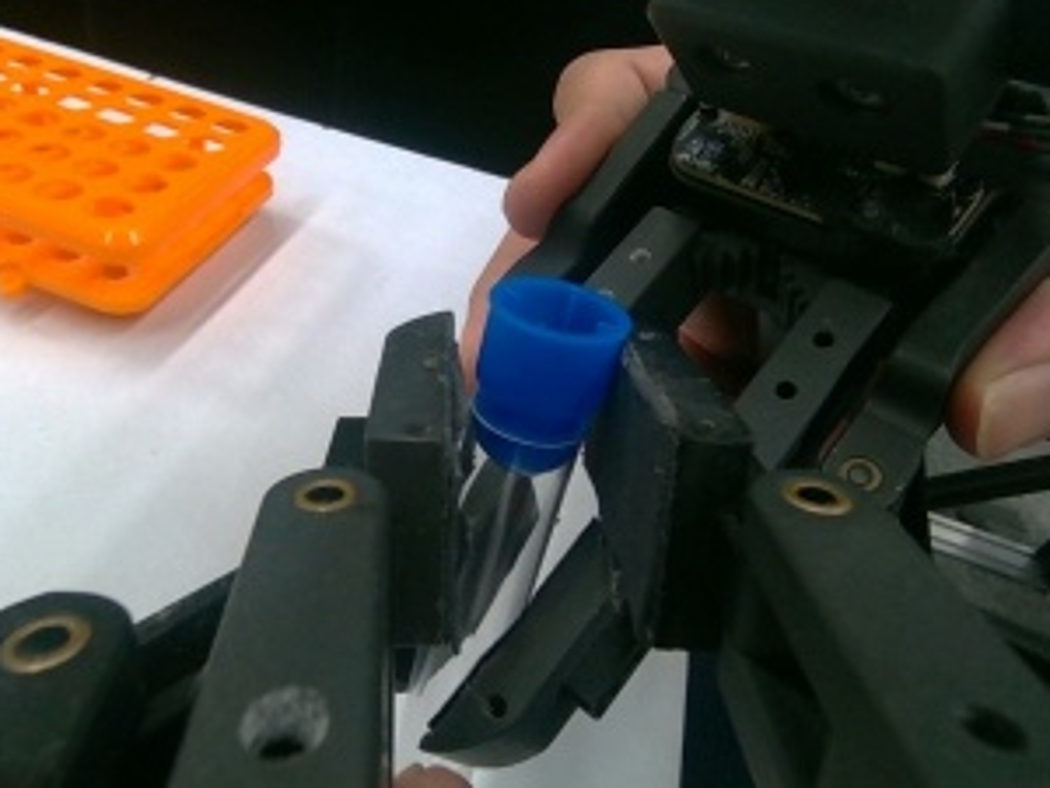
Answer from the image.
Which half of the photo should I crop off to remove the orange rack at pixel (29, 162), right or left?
Left.
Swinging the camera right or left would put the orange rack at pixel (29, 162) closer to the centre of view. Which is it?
Left.
